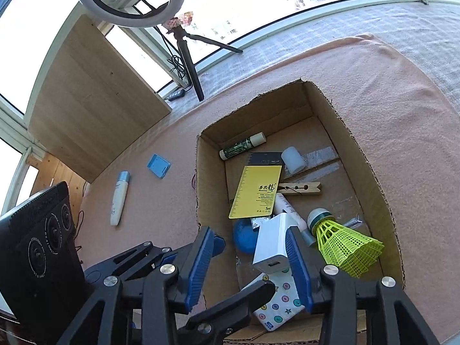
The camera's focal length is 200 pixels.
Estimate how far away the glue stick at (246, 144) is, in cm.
29.4
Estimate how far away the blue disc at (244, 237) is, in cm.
23.5
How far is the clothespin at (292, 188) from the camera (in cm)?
22.8
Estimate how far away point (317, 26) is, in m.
0.376
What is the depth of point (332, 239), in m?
0.147
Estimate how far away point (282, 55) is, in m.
0.375
